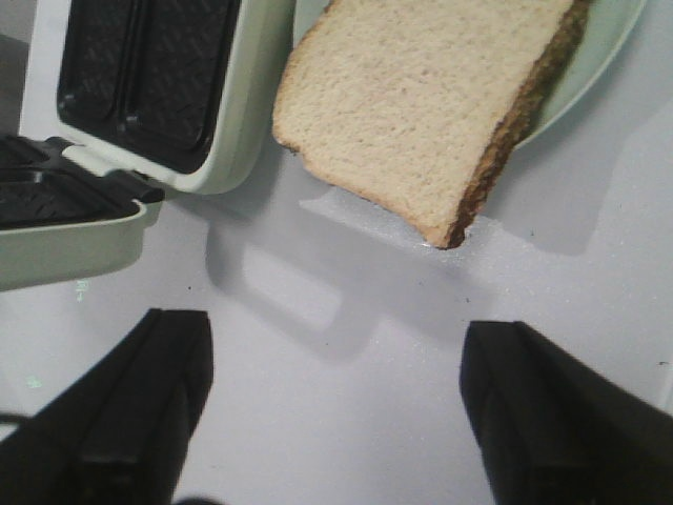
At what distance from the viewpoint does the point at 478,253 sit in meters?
0.232

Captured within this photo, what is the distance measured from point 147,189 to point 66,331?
1.110ft

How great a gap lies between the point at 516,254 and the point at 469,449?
8.9 centimetres

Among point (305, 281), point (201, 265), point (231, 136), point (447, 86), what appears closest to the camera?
point (447, 86)

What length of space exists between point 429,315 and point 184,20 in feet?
0.740

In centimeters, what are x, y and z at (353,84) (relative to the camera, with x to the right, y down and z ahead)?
(0.8, -7.0, 25.1)

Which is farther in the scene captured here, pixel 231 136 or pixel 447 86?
pixel 231 136

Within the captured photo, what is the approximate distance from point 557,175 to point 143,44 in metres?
0.271

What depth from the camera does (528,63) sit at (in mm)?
192

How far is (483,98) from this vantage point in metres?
0.201

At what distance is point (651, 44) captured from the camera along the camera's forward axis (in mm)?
191

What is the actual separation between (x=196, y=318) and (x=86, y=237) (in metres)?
0.170

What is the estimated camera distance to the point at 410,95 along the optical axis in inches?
8.95

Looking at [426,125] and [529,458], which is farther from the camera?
[426,125]

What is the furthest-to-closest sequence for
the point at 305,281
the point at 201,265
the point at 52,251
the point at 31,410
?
the point at 31,410, the point at 201,265, the point at 305,281, the point at 52,251

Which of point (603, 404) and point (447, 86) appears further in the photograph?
point (447, 86)

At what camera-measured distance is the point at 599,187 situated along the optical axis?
0.652 ft

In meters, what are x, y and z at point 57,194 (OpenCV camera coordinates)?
(-0.160, -0.020, 0.296)

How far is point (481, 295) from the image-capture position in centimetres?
23.0

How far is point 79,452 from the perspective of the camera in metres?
0.069

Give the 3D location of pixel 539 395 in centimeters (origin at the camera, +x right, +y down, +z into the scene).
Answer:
(3.4, 2.8, 8.6)

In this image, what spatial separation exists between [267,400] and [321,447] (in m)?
0.051

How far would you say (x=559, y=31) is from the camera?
190 mm
